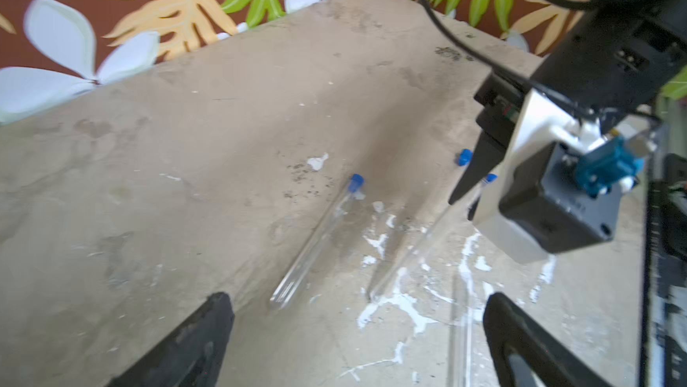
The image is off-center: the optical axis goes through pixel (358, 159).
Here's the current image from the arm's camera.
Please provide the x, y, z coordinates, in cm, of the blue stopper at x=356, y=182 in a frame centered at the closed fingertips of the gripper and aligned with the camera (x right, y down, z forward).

(-0.3, -2.3, 22.7)

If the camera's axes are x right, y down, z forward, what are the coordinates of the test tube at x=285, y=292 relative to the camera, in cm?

(-7.0, 11.9, 25.3)

